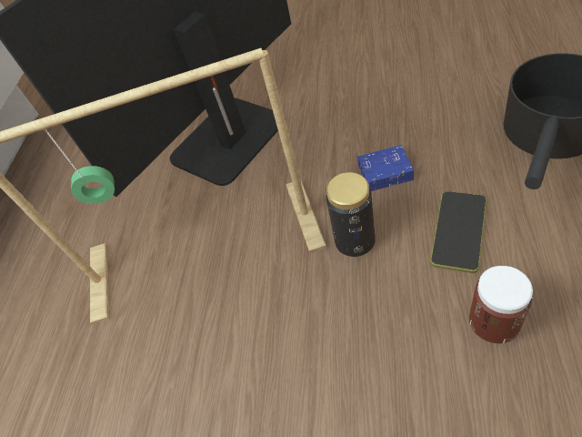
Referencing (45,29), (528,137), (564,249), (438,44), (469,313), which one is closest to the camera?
(45,29)

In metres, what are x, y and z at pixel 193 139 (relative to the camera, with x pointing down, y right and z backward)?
(-0.167, -0.208, -1.056)

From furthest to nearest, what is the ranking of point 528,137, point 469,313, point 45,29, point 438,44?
point 438,44 > point 528,137 > point 469,313 > point 45,29

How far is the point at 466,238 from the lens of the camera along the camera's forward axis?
0.792 meters

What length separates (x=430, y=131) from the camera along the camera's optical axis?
958mm

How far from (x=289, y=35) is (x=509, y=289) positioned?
2.851 feet

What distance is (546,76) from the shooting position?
3.018 feet

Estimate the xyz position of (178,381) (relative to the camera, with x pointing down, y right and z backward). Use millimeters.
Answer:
(244, -169, -746)

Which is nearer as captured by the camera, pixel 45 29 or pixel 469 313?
pixel 45 29

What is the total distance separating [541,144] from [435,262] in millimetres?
239

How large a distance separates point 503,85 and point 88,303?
89.3 centimetres

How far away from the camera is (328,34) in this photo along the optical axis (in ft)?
3.988

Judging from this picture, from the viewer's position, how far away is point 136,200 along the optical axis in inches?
39.03

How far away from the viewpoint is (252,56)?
0.617 metres

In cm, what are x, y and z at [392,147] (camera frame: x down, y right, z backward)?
(-13.7, 19.5, -95.2)

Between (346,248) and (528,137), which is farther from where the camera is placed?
(528,137)

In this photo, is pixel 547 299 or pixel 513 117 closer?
pixel 547 299

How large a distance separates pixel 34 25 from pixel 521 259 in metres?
0.760

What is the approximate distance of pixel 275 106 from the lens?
0.682 meters

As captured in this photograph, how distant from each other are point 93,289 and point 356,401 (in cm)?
48.8

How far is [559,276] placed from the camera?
2.411ft

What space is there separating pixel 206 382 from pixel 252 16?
2.220 ft

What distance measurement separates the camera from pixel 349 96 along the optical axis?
106.2 cm
